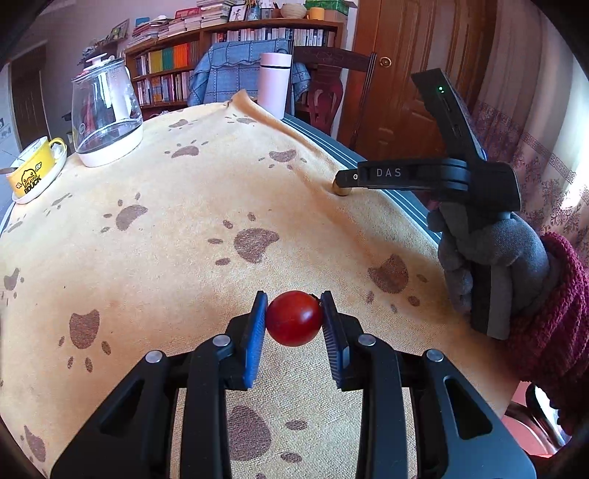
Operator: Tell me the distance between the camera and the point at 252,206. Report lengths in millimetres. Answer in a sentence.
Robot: The point at 252,206 sits about 244 millimetres away.
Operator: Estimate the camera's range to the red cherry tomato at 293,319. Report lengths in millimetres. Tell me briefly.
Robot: Maybe 105 millimetres.
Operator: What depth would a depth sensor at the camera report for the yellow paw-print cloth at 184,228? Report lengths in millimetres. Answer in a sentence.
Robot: It's about 210 millimetres away.
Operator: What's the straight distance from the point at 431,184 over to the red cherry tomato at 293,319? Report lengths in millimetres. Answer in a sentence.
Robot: My estimate is 115 millimetres.
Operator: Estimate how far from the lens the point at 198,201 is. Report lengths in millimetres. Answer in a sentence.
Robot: I'd say 240 millimetres.
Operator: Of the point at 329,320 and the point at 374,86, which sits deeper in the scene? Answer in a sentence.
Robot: The point at 374,86 lies farther out.
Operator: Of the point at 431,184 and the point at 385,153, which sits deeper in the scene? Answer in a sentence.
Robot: My answer is the point at 385,153.
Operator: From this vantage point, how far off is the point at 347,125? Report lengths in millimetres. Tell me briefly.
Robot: 1228 millimetres, roughly.
